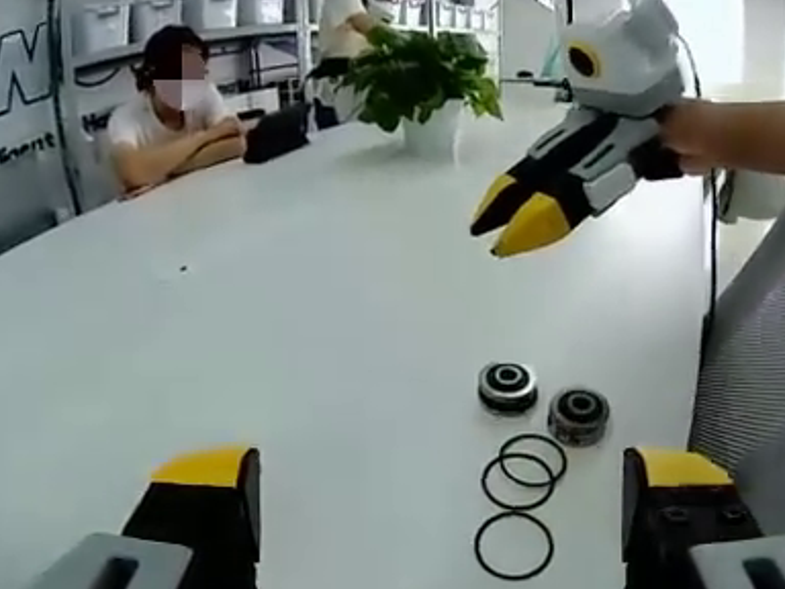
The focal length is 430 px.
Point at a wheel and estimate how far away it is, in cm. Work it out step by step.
Position in the image: (508, 387)
Edges: (477, 388), (536, 388)
Apparent span = 536 − 477 = 59 px
Physical span ≈ 4.2 cm
Depth = focal length × physical span / apparent span = 430 × 4.2 / 59 = 30.6 cm
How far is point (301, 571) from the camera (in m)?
0.181
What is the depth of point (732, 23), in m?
3.911
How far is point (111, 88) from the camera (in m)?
1.777
